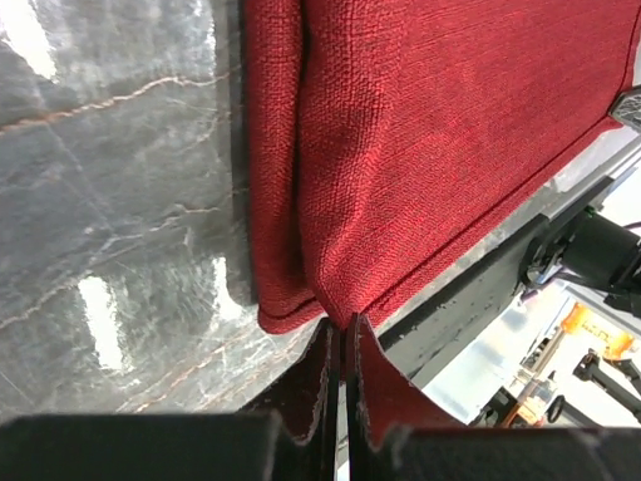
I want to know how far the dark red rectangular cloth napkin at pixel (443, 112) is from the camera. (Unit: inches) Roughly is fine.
It's roughly 7 inches from the lens.
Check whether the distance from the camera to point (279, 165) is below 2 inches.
nope
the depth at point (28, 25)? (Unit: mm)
Maybe 76 millimeters.
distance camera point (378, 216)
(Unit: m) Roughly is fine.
About 0.16 meters from the camera.
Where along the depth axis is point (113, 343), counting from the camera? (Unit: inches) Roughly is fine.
Roughly 5 inches from the viewpoint.
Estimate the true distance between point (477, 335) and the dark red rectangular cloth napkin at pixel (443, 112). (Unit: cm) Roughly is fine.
The distance is about 34 centimeters.
